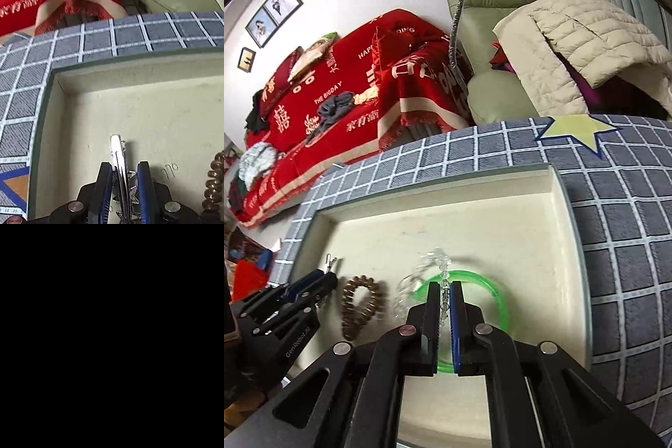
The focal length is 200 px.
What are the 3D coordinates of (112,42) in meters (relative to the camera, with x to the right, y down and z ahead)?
(0.000, -0.083, 0.229)

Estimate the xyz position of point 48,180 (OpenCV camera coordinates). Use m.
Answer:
(-0.041, 0.043, 0.118)

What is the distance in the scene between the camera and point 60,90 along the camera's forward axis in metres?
0.164

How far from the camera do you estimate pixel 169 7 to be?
17.30 inches

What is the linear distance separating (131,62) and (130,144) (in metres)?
0.066

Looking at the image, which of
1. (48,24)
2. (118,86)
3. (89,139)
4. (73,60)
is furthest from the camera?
(48,24)

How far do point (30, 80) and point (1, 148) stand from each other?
8.5cm

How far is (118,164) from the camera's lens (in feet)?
0.416

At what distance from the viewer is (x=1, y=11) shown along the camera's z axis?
70.5 cm

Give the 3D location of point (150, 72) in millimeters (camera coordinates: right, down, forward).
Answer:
(32, -34, 166)

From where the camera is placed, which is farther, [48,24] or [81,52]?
[48,24]

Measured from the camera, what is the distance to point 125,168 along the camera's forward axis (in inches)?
4.91

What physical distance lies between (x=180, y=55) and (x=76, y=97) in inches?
3.79

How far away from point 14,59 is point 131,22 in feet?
0.545

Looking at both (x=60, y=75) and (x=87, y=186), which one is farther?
(x=60, y=75)

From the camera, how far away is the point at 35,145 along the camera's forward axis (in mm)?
118

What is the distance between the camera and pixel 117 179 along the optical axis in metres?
0.124

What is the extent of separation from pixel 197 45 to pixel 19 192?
9.02 inches

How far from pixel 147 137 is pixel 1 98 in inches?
6.46

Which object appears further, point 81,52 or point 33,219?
point 81,52

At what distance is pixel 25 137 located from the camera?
0.163m

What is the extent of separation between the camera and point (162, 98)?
6.46 inches

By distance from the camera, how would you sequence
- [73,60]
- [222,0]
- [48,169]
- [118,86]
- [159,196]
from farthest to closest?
[222,0], [73,60], [118,86], [48,169], [159,196]
